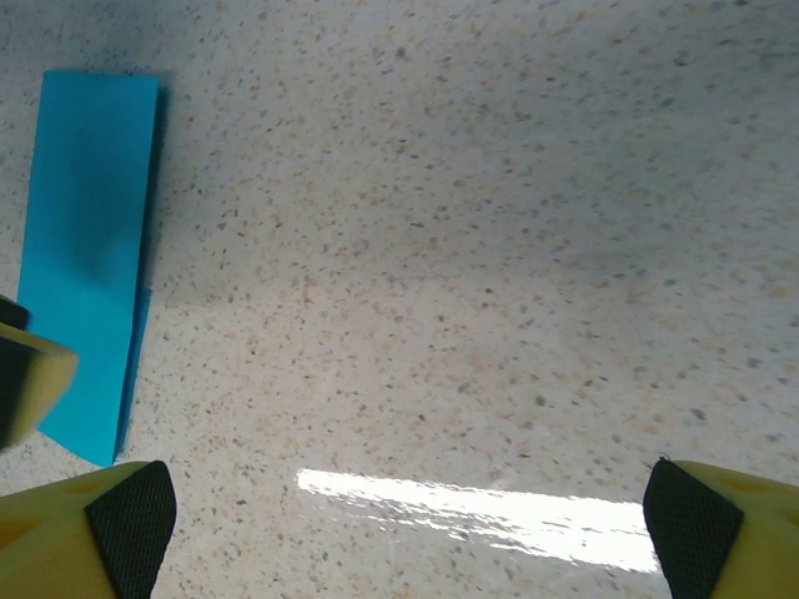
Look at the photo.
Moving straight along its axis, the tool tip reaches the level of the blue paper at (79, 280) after 17.5 cm.
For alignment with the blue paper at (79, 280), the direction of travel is left.
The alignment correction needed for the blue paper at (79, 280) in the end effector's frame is 17.9 cm to the left and 3.3 cm down.
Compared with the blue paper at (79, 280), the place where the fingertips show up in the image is lower.
